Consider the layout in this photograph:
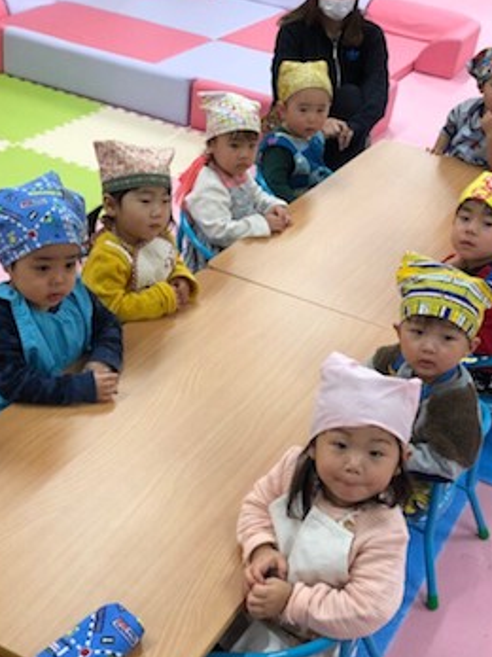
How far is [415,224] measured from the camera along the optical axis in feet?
10.2

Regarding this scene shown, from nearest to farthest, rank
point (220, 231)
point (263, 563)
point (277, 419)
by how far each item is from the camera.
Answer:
1. point (263, 563)
2. point (277, 419)
3. point (220, 231)

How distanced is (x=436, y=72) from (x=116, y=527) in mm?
5384

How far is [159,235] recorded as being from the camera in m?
2.52

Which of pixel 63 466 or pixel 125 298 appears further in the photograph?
pixel 125 298

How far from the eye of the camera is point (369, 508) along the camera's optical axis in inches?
71.1

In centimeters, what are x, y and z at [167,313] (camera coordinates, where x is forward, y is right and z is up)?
(244, -20, 4)

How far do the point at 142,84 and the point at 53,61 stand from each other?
0.55 metres

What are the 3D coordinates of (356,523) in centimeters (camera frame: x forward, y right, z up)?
(180, 20, -36)

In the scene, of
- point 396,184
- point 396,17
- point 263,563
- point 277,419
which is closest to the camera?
point 263,563

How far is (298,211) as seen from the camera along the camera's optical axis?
3143mm

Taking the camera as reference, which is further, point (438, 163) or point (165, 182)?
point (438, 163)

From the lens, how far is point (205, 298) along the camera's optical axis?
2.56 meters

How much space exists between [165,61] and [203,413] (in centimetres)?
388

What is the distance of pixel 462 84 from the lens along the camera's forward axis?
649 centimetres

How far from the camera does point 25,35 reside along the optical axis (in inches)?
216

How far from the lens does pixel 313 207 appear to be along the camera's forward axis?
3.18 metres

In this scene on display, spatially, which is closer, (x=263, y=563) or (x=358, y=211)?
(x=263, y=563)

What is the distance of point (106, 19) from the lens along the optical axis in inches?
243

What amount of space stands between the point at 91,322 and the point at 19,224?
0.31 m

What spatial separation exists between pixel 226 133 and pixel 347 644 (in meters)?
1.58

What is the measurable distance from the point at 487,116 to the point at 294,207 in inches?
34.5

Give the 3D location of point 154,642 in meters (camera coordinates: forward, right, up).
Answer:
(1.57, -0.15, -0.51)
